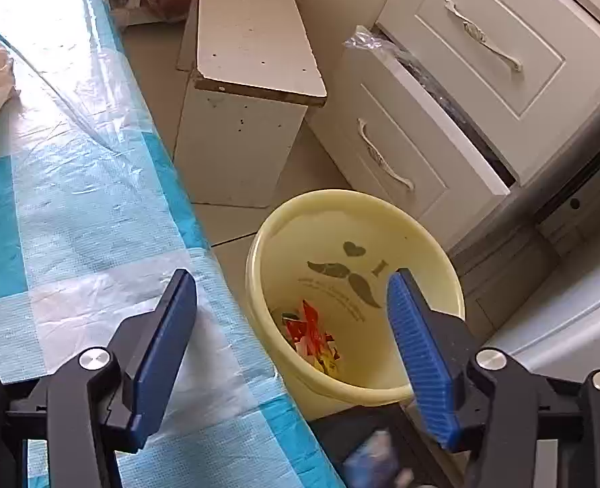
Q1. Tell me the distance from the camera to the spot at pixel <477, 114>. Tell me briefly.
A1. Depth: 0.483 m.

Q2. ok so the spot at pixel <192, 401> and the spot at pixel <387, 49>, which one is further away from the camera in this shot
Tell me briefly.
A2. The spot at pixel <387, 49> is further.

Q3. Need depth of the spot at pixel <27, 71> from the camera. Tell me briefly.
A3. Its depth is about 0.146 m.

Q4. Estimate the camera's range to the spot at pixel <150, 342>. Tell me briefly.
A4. 0.087 m or so.

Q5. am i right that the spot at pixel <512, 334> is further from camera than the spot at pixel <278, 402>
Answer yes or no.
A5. yes

